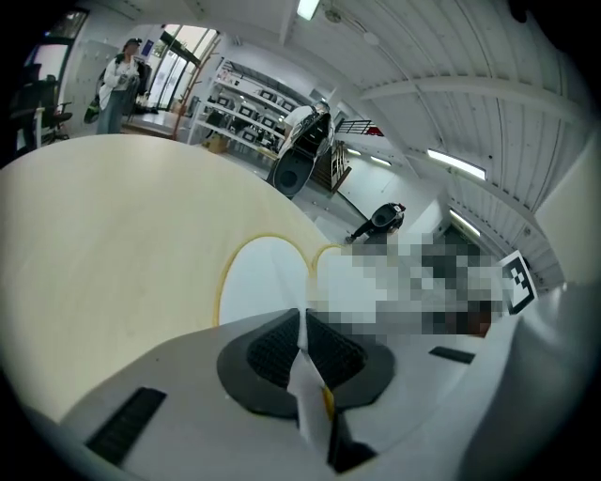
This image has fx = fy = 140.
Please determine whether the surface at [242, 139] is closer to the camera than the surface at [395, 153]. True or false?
true
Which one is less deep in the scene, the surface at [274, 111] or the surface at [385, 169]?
the surface at [274, 111]
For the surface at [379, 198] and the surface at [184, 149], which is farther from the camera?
the surface at [379, 198]
